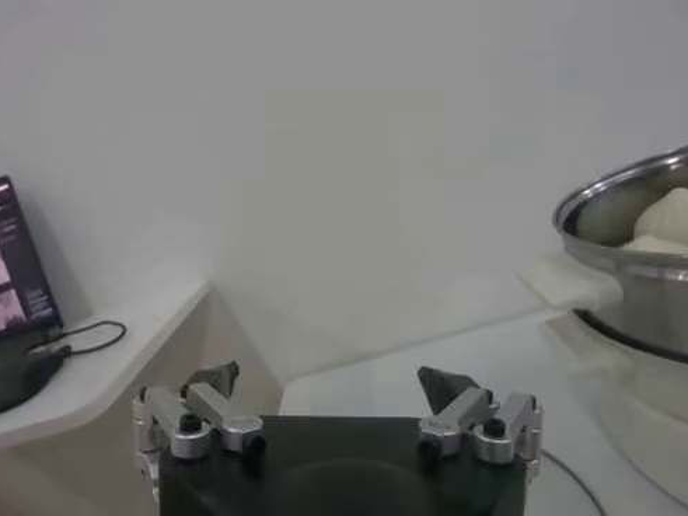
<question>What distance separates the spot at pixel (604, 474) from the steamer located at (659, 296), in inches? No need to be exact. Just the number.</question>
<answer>8</answer>
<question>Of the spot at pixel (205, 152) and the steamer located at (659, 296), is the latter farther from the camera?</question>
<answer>No.</answer>
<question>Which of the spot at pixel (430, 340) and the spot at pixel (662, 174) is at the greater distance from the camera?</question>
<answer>spot at pixel (430, 340)</answer>
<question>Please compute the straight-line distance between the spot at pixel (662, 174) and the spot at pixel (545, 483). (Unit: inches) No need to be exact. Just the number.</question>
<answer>13</answer>
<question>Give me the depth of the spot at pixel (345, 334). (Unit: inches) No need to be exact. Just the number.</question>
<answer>29</answer>
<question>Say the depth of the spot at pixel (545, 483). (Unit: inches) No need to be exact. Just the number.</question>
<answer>17</answer>
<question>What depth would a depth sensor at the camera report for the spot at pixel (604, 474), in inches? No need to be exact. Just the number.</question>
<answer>16</answer>
